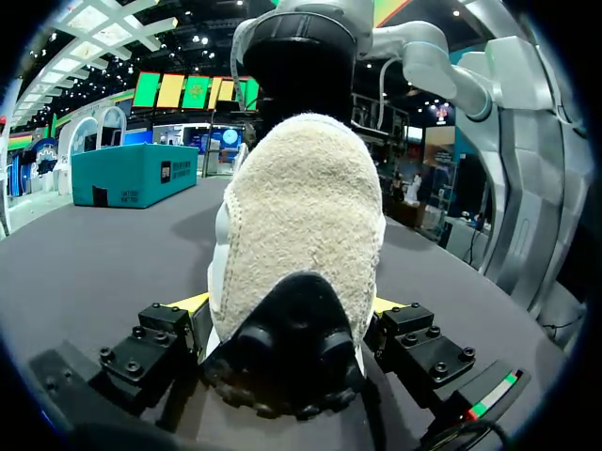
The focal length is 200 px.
<question>What's the camera's distance to pixel (231, 239)?</question>
<answer>7.0 cm.</answer>
<question>Range to pixel (283, 248)?</question>
<answer>6.8 cm.</answer>
<question>Pixel (400, 211) farther than pixel (246, 290) by?</question>
<answer>303.3 cm.</answer>
<question>Depth reading at pixel (293, 171)?</question>
<answer>7.1 cm.</answer>
<question>What's the distance between pixel (296, 246) and pixel (283, 248)?</question>
<answer>0.5 cm.</answer>
<question>please estimate depth for pixel (296, 246)</question>
<answer>6.8 cm.</answer>
<question>How far is pixel (288, 141) from where the picture was taken?</question>
<answer>7.2 cm.</answer>
